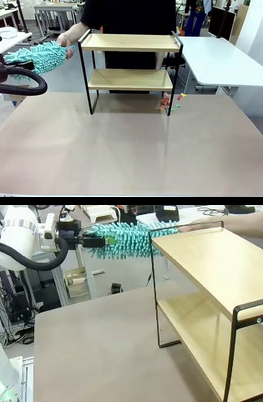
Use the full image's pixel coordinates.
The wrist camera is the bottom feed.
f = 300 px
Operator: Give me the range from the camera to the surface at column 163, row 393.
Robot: 74.0 cm
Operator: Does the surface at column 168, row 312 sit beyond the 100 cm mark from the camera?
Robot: No
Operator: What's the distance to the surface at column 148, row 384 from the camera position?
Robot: 77.5 cm
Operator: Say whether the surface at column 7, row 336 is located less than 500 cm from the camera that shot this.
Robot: Yes
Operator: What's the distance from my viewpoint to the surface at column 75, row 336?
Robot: 103.0 cm
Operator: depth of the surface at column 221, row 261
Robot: 54.3 cm
